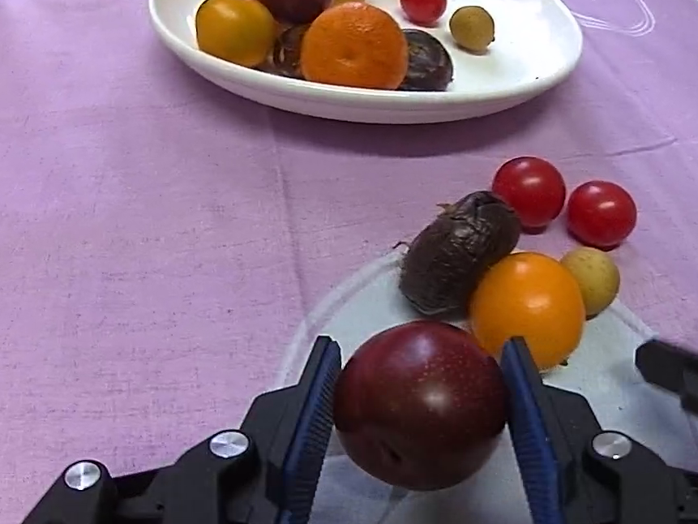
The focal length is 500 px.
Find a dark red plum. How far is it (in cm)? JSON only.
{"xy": [419, 404], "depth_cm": 9.7}
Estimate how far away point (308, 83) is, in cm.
18.1
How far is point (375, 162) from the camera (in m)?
0.212
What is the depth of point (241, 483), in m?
0.070
